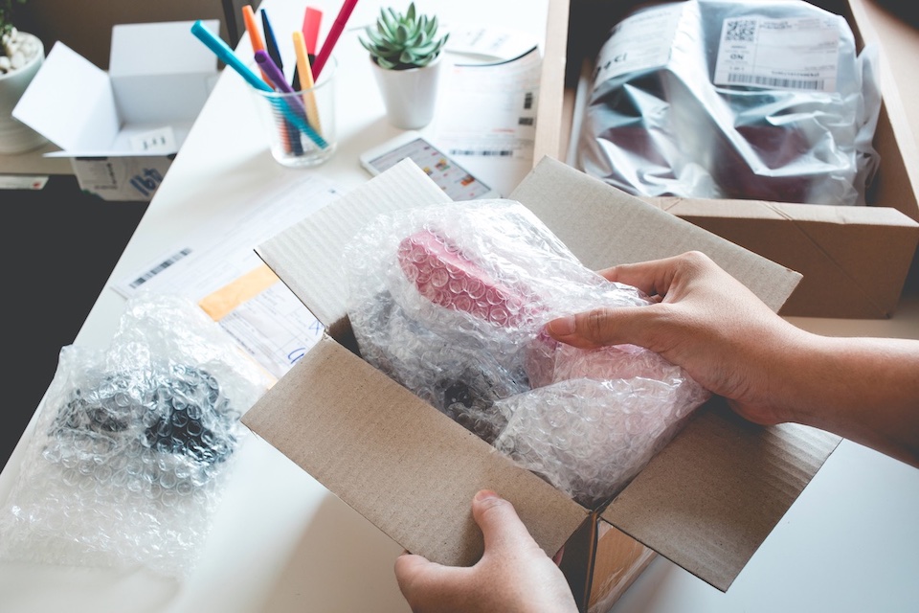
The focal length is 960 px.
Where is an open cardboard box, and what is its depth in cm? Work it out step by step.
Location: (122, 105)
Edges: (47, 155), (217, 27)
Span in the image = √((217 − 47)² + (155 − 27)²) = 213 px
True span ≈ 24.8 cm
Depth = focal length × true span ÷ span in the image = 960 × 24.8 ÷ 213 = 111.8 cm
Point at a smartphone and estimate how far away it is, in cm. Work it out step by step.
Location: (429, 165)
Edges: (374, 147), (500, 194)
Span in the image = √((500 − 374)² + (194 − 147)²) = 134 px
True span ≈ 13.2 cm
Depth = focal length × true span ÷ span in the image = 960 × 13.2 ÷ 134 = 94.6 cm
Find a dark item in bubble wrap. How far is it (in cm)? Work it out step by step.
Location: (152, 414)
Edges: (58, 412), (236, 418)
Span in the image = √((236 − 58)² + (418 − 412)²) = 178 px
True span ≈ 13.5 cm
Depth = focal length × true span ÷ span in the image = 960 × 13.5 ÷ 178 = 72.8 cm
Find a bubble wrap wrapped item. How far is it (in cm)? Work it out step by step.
Location: (502, 349)
Edges: (364, 228), (654, 452)
Span in the image = √((654 − 364)² + (452 − 228)²) = 366 px
True span ≈ 24.4 cm
Depth = focal length × true span ÷ span in the image = 960 × 24.4 ÷ 366 = 64.0 cm
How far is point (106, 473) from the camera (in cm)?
70.8
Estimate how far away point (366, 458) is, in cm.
59.8
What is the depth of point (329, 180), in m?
0.937
